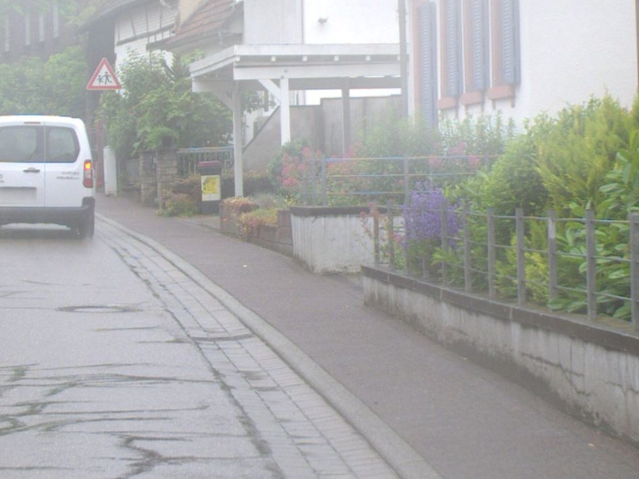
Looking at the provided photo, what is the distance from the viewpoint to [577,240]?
13674 millimetres

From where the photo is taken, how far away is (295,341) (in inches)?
684

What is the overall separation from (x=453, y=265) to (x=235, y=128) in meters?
29.7

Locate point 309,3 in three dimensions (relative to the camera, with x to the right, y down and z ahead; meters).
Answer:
(-0.19, -4.69, 46.76)

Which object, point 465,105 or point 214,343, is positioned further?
point 465,105

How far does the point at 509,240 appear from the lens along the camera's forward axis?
48.7 ft

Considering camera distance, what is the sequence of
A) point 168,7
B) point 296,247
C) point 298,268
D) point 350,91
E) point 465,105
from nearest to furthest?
point 298,268 → point 296,247 → point 465,105 → point 350,91 → point 168,7

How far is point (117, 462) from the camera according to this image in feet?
36.4

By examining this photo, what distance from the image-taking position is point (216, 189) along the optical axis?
41.3 m

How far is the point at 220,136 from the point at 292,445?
34288 mm

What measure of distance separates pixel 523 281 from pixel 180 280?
11.3 metres

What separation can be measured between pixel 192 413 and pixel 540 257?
242 cm

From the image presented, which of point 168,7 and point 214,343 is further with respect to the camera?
point 168,7

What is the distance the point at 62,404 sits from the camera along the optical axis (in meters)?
13.4

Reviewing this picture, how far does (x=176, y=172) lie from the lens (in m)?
45.6

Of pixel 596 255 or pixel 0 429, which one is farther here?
pixel 596 255

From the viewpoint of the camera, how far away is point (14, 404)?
13333mm

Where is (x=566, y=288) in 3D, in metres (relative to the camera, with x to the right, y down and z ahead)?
(1.34, 0.26, 12.82)

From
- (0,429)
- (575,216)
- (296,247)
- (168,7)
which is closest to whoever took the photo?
(0,429)

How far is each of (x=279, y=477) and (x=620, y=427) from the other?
63.6 inches

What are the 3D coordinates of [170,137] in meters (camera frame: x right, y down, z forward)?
(-2.69, -1.83, 42.26)

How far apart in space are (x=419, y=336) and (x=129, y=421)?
194 inches

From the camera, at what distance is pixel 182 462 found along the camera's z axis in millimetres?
11251
